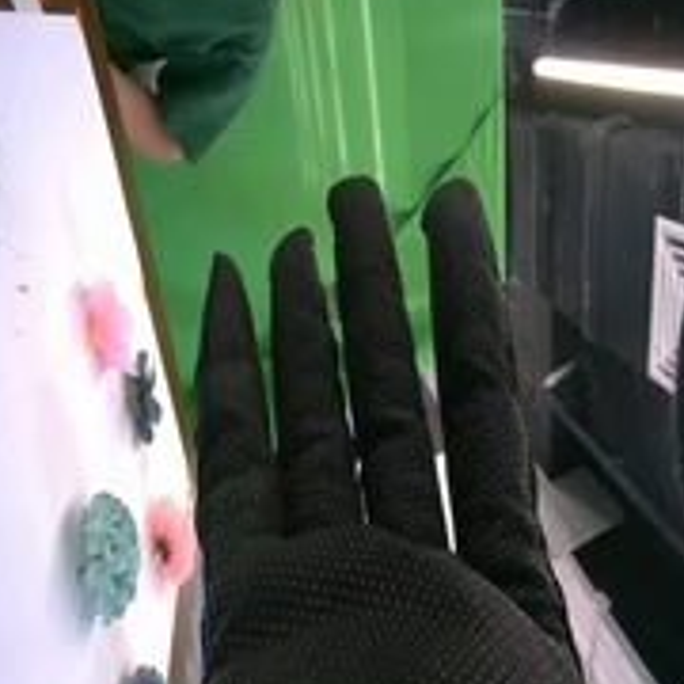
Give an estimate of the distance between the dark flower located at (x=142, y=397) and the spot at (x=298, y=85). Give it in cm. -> About 78.5 cm
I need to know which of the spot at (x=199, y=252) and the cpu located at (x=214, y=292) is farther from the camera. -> Cpu not visible
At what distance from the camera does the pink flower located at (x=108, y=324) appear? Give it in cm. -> About 31.3 cm
